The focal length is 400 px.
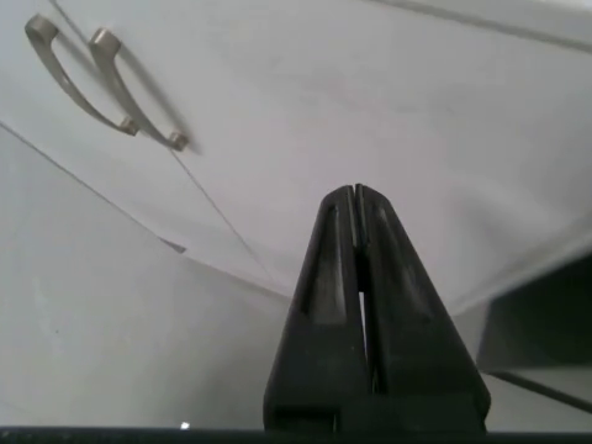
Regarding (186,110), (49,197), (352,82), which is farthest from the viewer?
(49,197)

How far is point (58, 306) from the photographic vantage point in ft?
3.739

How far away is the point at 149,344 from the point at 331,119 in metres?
1.010

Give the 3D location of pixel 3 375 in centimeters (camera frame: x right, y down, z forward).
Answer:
(-75.4, 39.8, 109.0)

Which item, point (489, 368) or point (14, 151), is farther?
point (14, 151)

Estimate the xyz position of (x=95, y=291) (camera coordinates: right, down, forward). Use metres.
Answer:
(-0.547, 0.191, 1.140)

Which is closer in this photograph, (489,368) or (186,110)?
(186,110)

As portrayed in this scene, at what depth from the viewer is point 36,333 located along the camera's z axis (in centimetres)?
111.8

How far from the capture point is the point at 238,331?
40.53 inches

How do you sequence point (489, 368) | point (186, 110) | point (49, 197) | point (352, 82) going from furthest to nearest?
point (49, 197)
point (489, 368)
point (186, 110)
point (352, 82)

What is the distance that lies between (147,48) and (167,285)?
0.967 m

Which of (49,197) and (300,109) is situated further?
(49,197)

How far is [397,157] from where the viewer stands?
203mm

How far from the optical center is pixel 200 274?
1100mm

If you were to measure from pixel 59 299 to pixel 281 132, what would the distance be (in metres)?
1.146

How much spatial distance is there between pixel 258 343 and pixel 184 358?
191mm

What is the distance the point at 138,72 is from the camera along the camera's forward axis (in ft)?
0.798

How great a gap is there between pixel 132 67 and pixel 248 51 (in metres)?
0.091

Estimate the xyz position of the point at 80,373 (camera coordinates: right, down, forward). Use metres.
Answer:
(-0.546, 0.385, 1.061)

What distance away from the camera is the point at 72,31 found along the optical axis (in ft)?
0.783

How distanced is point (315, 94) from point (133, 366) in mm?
1041

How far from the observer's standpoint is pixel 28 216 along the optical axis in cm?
128.5

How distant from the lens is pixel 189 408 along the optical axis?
988 millimetres
